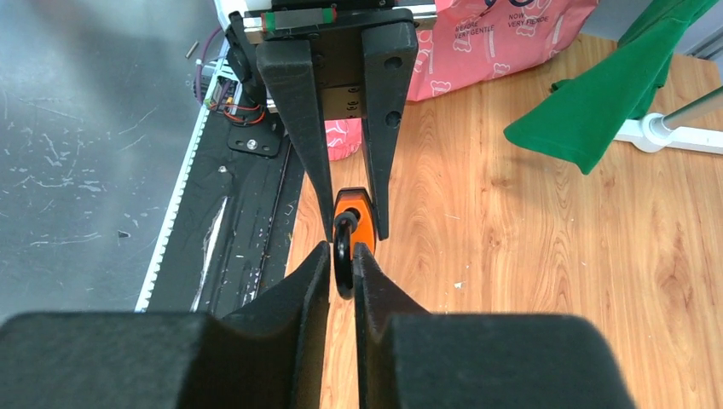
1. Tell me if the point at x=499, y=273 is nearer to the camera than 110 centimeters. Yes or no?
Yes
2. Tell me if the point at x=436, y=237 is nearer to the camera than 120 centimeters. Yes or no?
Yes
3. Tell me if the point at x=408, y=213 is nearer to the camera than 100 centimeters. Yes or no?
Yes
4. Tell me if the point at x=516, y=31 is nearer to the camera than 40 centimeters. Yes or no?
No
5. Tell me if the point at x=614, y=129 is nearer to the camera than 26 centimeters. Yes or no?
No
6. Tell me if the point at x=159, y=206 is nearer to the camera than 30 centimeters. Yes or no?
No
